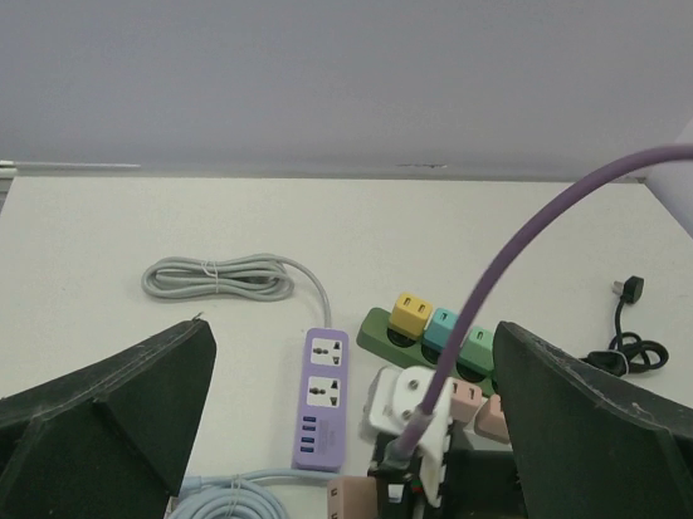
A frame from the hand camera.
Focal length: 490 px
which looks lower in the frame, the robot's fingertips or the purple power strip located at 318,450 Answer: the purple power strip located at 318,450
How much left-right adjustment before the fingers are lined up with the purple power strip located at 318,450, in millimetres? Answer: left: 43
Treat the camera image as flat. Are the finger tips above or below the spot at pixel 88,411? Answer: above
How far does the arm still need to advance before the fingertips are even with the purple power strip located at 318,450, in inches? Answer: 3.2
